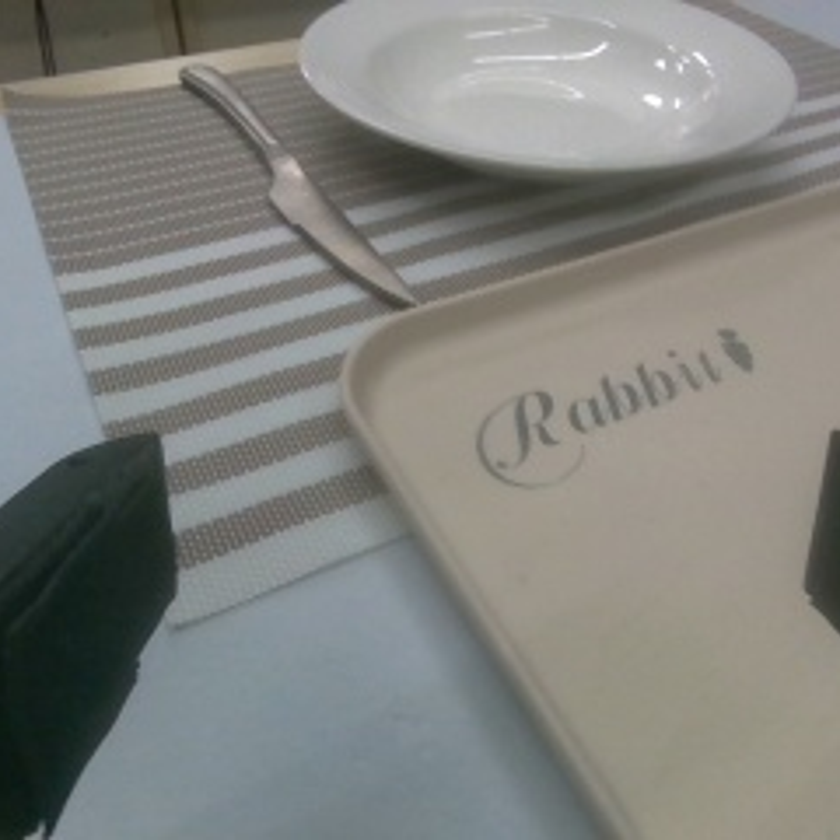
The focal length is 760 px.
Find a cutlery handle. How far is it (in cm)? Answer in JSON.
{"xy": [201, 78], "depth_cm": 37.5}
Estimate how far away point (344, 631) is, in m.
0.172
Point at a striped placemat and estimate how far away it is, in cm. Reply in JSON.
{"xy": [218, 320], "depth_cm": 24.7}
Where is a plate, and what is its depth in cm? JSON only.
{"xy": [554, 89], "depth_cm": 36.6}
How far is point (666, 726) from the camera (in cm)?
15.8
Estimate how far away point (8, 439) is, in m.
0.208
